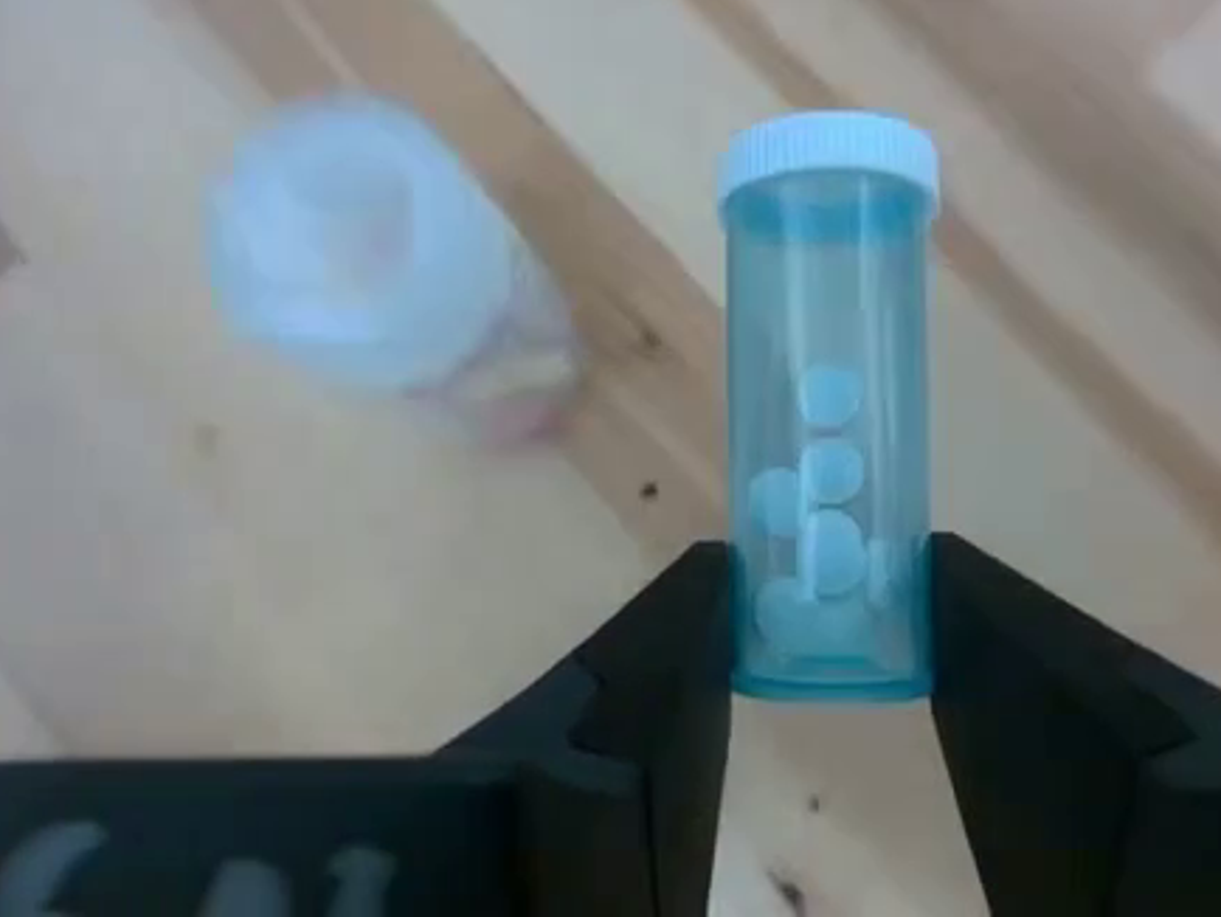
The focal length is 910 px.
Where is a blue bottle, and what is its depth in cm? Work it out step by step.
Location: (825, 181)
Endpoints: (827, 113), (827, 699)
Span in the image = 699 - 113 = 586 px
True span ~ 6.2 cm
Distance = focal length * true span / span in the image = 910 * 6.2 / 586 = 9.6 cm
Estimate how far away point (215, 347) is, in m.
0.165
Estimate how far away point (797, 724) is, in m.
0.148
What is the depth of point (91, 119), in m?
0.176
